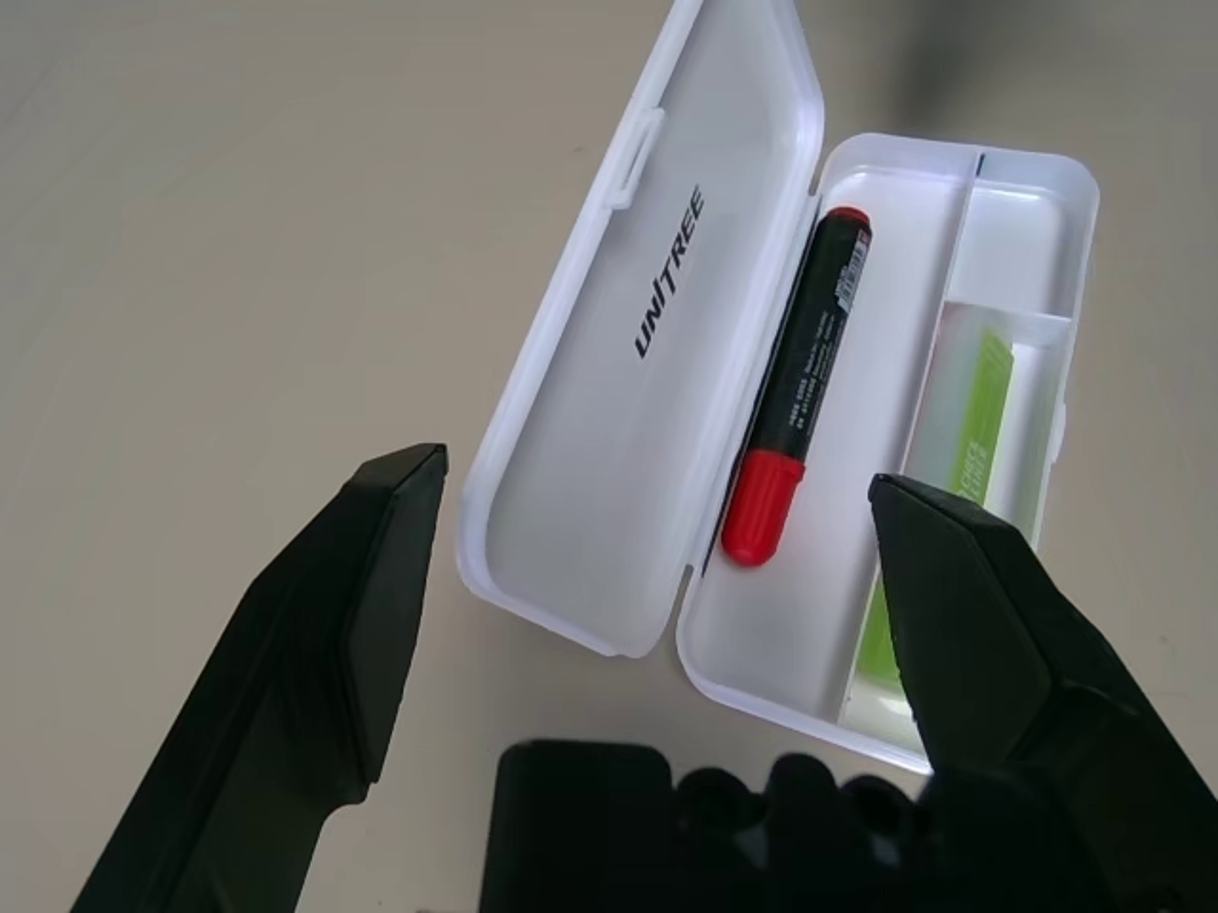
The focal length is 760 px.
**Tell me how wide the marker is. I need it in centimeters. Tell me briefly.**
The marker measures 1.8 centimetres across.

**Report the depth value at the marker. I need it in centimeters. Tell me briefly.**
From the lens, the marker is about 23.0 centimetres away.

